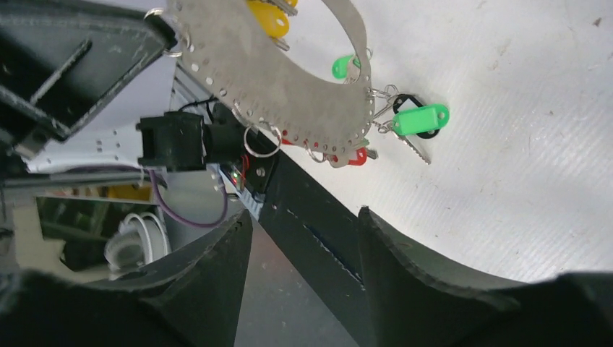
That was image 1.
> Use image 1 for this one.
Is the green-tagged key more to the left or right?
right
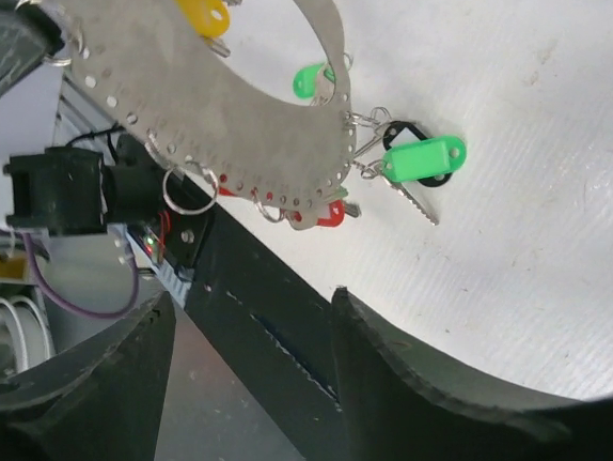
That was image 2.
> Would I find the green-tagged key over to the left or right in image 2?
right
